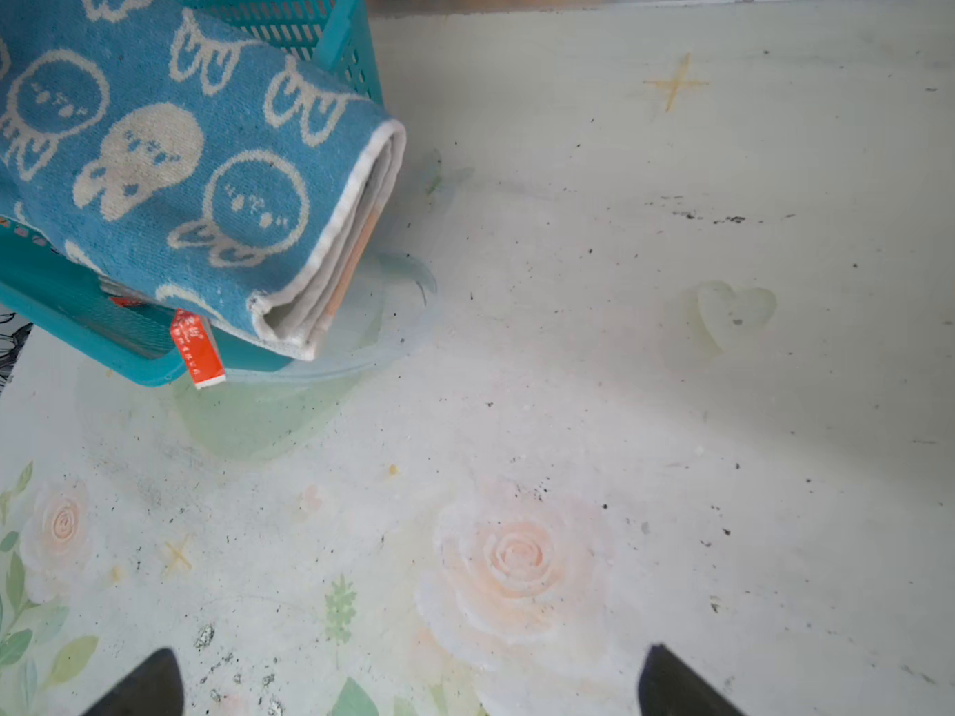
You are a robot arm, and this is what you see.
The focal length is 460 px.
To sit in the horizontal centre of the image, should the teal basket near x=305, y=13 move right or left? right
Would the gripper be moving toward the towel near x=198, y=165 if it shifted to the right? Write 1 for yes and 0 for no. 0
